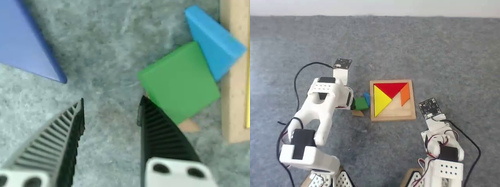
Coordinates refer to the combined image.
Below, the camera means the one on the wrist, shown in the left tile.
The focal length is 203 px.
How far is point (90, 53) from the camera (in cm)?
10.4
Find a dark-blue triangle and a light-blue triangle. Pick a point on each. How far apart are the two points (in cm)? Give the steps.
Dark-blue triangle: pixel (13, 35), depth ≈ 9.2 cm
Light-blue triangle: pixel (214, 46), depth ≈ 8.9 cm
Offset in the image plane ≈ 8.9 cm
Depth offset = 9.2 − 8.9 = 0.3 cm
Distance = √(offset in the image plane² + depth offset²) = √(8.9² + 0.3²) = 8.9 cm
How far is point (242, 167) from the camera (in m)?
0.143
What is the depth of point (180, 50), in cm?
9.7
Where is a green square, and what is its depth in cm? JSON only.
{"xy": [179, 82], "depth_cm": 9.8}
